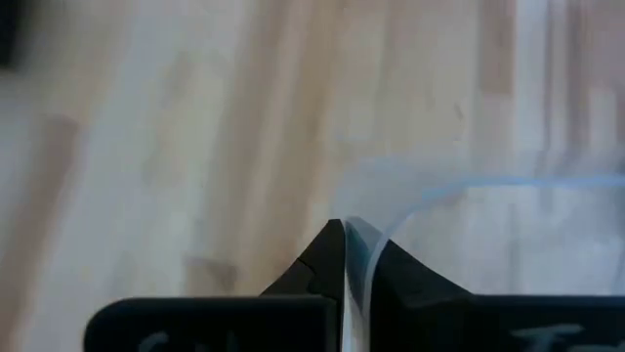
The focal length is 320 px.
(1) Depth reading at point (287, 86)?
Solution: 10.3 inches
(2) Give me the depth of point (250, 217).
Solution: 9.4 inches
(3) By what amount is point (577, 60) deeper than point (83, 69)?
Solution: 3.4 inches
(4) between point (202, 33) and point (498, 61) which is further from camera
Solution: point (498, 61)
